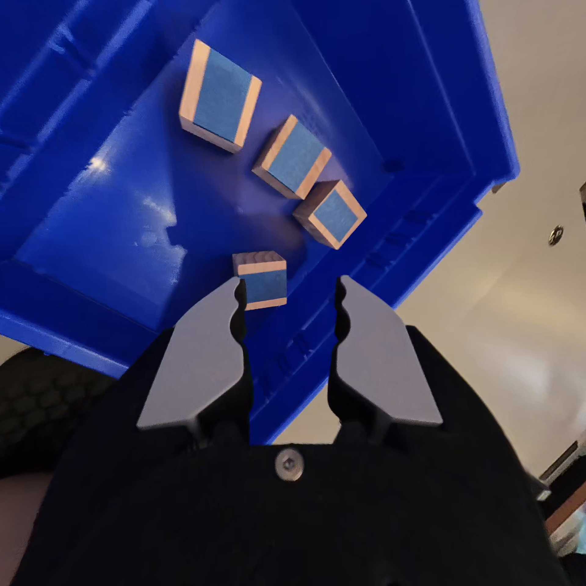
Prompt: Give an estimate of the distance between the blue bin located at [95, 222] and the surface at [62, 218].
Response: 1.9 cm

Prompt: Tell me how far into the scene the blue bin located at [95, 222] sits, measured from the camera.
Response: 17.8 cm

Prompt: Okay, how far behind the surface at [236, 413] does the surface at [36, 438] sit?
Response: 13.0 cm

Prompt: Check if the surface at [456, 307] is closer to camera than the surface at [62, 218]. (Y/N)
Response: N

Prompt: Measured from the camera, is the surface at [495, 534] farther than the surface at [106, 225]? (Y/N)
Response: N

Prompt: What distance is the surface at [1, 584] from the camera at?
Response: 15.4 cm

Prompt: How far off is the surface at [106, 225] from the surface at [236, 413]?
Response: 18.3 cm

